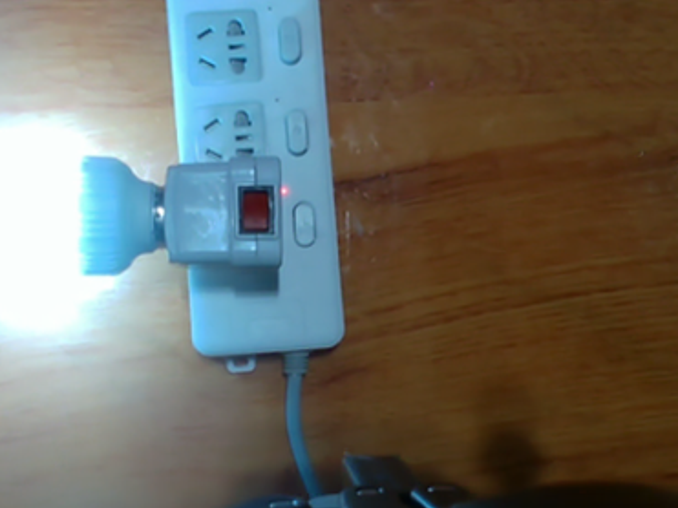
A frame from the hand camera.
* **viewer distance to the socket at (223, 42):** 15 inches
